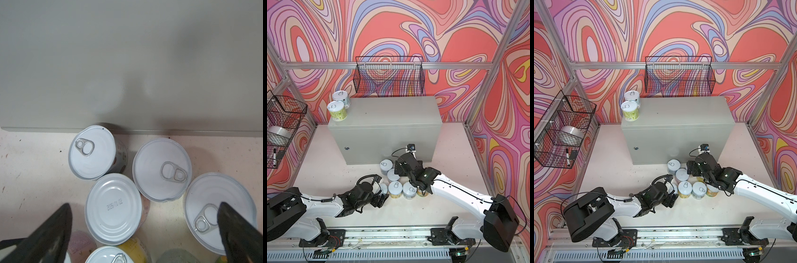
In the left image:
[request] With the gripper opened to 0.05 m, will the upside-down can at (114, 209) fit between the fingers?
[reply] No.
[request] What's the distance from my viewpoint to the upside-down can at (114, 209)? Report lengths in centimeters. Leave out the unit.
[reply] 19.8
